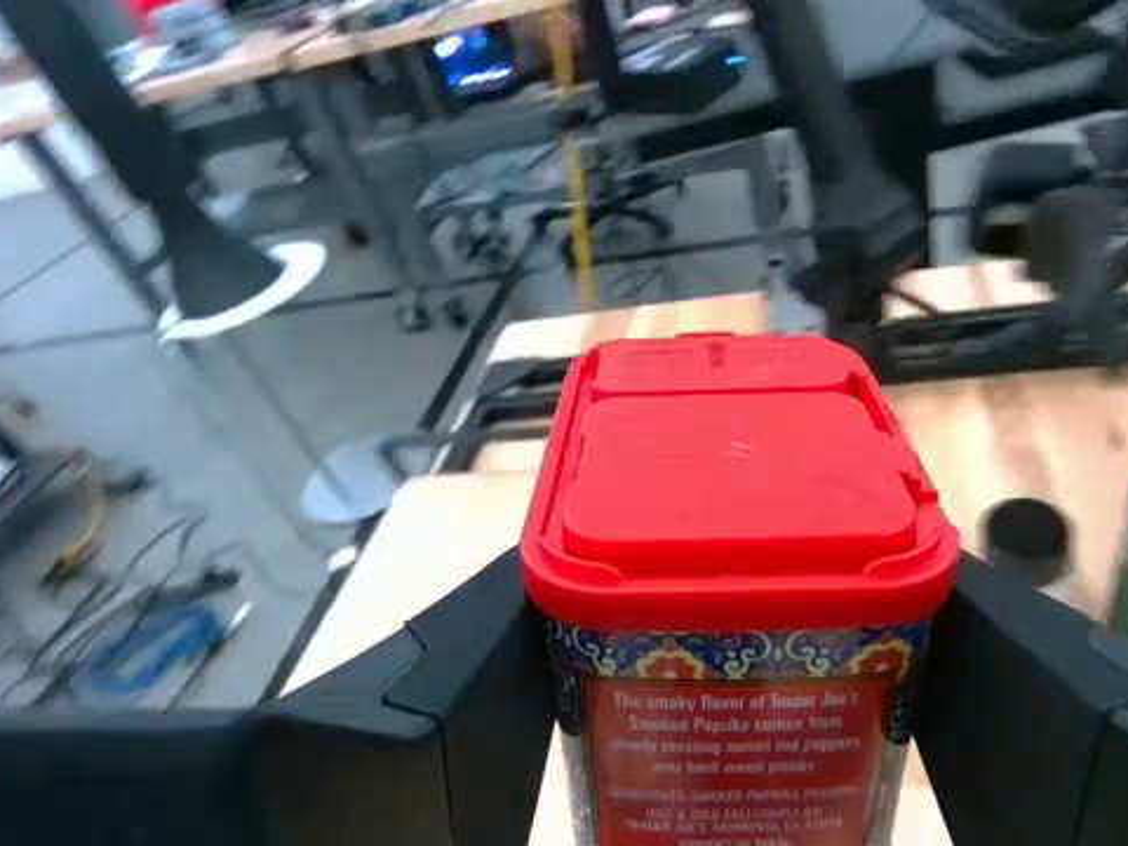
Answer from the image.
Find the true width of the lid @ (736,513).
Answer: 4.3 centimeters
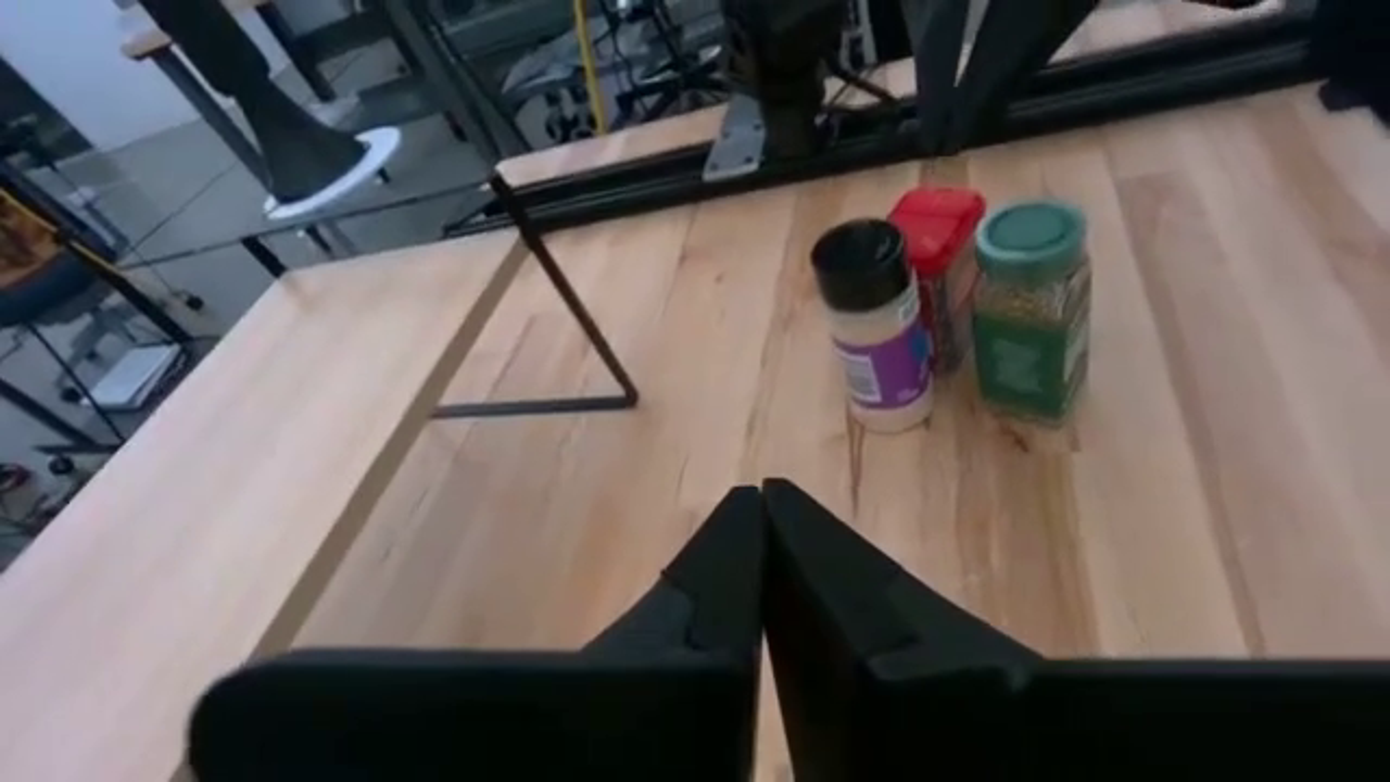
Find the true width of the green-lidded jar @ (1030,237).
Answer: 5.0 centimeters
